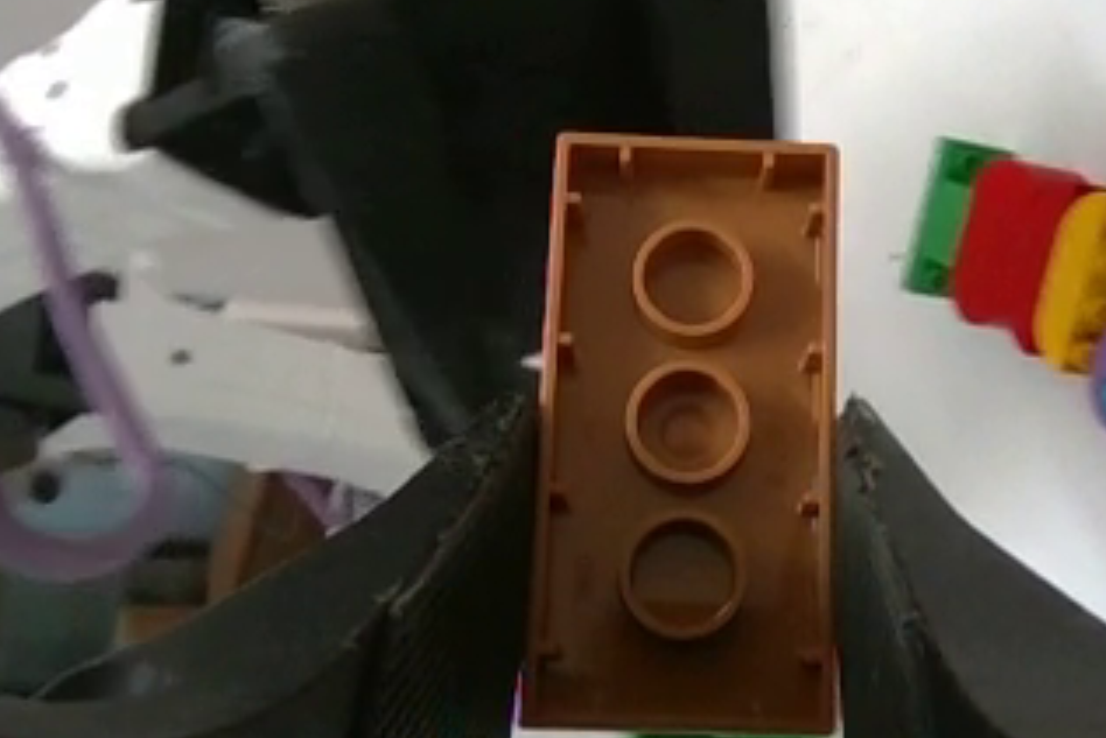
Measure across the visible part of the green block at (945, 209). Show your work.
Actual size ≈ 6.2 cm
Endpoints: (910, 287), (976, 144)
Apparent size = √((976 − 910)² + (287 − 144)²) = 157 px
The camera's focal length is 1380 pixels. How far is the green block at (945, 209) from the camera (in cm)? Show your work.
Depth = focal length × actual size / apparent size = 1380 × 6.2 / 157 = 54.5 cm
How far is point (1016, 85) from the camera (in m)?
0.559
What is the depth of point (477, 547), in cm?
10.8
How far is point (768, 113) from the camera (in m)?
0.230
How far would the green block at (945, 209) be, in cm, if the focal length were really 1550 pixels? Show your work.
Depth = focal length × actual size / apparent size = 1550 × 6.2 / 157 = 61.2 cm
